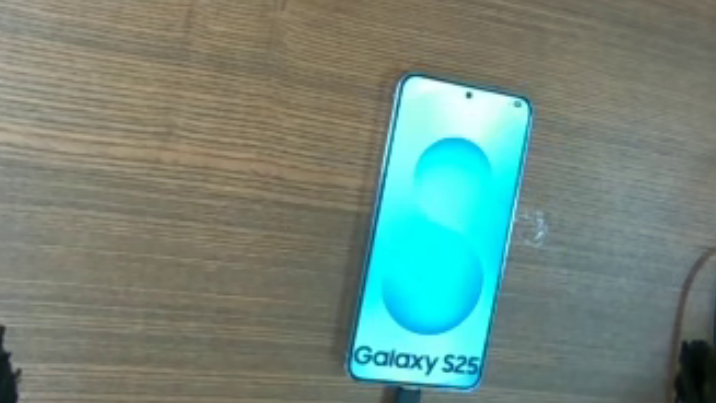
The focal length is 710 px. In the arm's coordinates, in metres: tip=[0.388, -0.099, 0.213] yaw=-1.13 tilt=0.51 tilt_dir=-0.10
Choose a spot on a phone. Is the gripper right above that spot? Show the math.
Phone: pixel (460, 125)
Spot straight below the gripper: (211, 190)
Error right in the image ≈ 0.117 m
Error up in the image ≈ 0.029 m
Image right, in the arm's axes = (cos(yaw), sin(yaw)) = (cos(-1.13), sin(-1.13)) = (0.427, -0.904)
Image up, in the arm's axes = (-sin(yaw), cos(yaw)) = (0.904, 0.427)
Move = error right × image right + error up × image up = 0.117 × (0.427, -0.904) + 0.029 × (0.904, 0.427) = (0.076, -0.093) m
Target = tip + move = (0.388, -0.099) + (0.076, -0.093) = (0.464, -0.192) m
Distance to move = √(0.076² + (-0.093)²) = 0.120 m
Lined up (within 0.02 m)? 0.120 ≥ 0.02, so no
